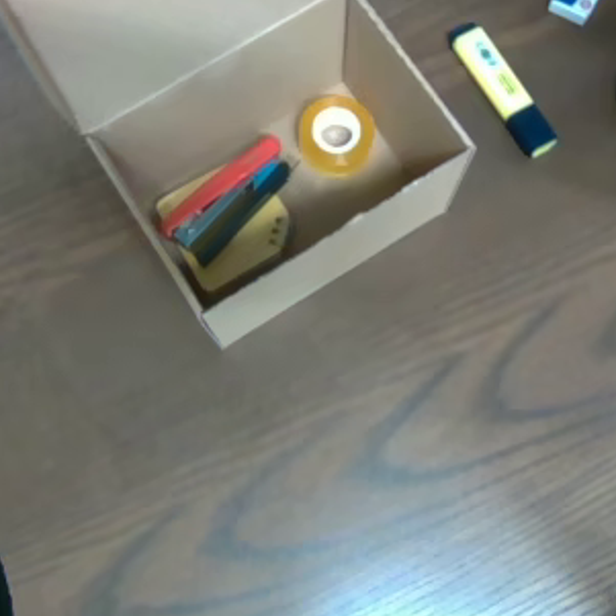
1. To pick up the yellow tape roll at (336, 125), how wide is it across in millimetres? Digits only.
54
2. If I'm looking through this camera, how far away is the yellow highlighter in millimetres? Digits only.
482
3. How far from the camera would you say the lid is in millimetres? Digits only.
415
